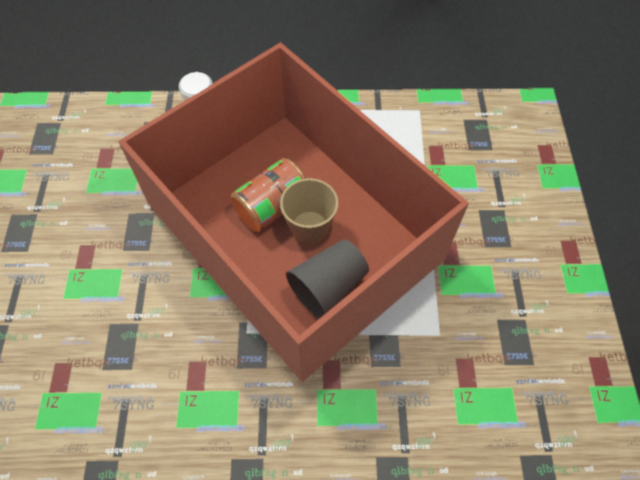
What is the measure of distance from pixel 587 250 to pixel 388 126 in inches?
15.71

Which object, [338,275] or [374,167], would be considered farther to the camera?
[374,167]

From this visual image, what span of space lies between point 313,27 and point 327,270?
5.921 feet

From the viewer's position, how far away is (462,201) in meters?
0.781

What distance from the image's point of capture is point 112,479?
2.531 feet

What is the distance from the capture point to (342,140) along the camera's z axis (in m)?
0.942

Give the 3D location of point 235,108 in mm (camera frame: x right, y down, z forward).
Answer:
(-138, -215, 948)

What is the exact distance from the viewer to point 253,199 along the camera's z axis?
89.3 cm

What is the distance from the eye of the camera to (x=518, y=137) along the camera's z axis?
1.048m

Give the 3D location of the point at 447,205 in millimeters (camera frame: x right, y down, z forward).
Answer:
(178, -48, 811)

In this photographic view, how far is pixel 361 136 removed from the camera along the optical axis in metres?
0.885

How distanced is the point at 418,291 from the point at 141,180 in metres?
0.456

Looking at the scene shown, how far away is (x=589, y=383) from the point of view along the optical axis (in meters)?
0.834

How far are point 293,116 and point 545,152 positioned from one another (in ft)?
1.485

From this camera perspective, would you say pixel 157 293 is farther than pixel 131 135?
Yes

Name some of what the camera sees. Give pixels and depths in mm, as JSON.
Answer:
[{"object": "cup", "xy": [328, 277], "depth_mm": 819}]

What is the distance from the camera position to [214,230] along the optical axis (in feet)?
3.119

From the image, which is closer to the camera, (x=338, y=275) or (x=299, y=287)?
(x=338, y=275)
